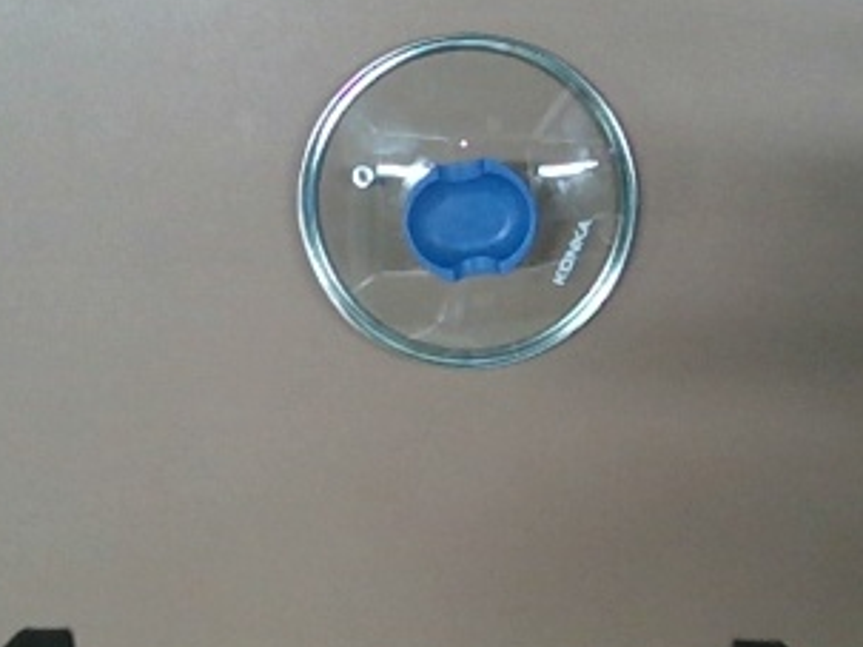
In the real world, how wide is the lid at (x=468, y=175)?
About 17.3 centimetres
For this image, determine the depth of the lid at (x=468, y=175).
About 51.9 centimetres
